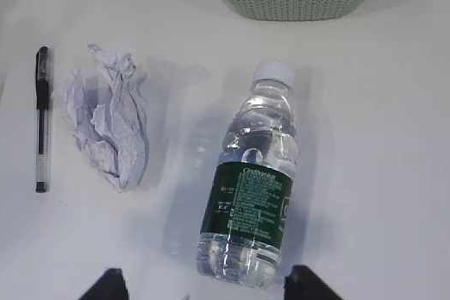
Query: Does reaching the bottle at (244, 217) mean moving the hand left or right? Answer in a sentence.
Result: Aligning the TCP with the bottle at (244, 217) requires a shift to the right.
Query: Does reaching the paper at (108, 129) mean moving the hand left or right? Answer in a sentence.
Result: Aligning the TCP with the paper at (108, 129) requires a shift to the left.
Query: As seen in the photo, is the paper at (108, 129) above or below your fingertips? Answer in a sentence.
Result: In the photo, the paper at (108, 129) is above the fingertips.
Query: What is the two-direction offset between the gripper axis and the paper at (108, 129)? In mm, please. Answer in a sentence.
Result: The sideways and vertical offset from the gripper's axis to the paper at (108, 129) is 74 mm left and 26 mm down.
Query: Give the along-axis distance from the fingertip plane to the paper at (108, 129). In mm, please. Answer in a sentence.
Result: Along the tool axis, the paper at (108, 129) sits beyond the tool tip by 244 mm.
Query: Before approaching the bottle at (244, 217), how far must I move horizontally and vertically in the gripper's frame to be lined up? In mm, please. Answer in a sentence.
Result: The in-plane displacement from the gripper axis to the bottle at (244, 217) amounts to 31 mm right and 64 mm down.
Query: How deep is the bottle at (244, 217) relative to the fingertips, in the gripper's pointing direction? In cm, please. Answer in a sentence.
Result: Depth-wise, along the approach, the bottle at (244, 217) lies in front of the fingers by 15.7 cm.
